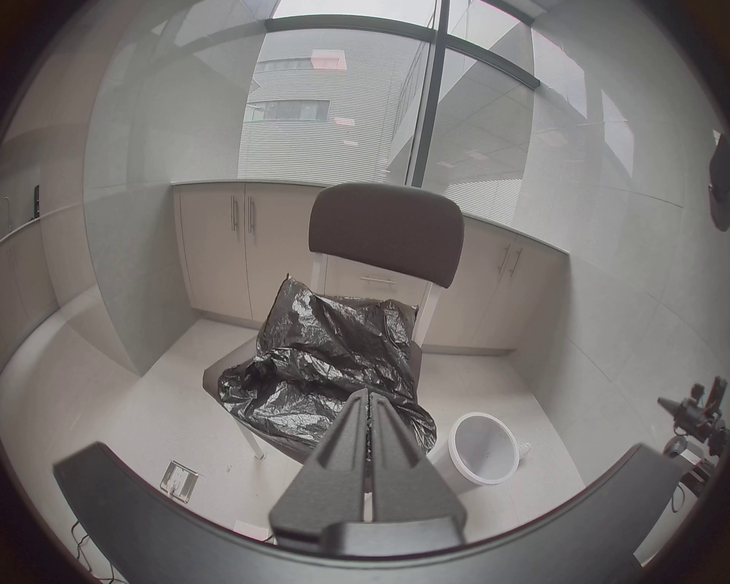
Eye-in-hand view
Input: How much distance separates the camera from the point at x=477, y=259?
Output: 80.8 cm
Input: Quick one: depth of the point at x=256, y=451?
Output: 45.2 cm
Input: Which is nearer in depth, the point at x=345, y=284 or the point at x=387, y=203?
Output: the point at x=387, y=203
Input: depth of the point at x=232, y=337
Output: 95.9 cm
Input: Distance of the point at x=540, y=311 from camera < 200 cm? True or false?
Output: true
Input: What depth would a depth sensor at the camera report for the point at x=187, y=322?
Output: 90.4 cm
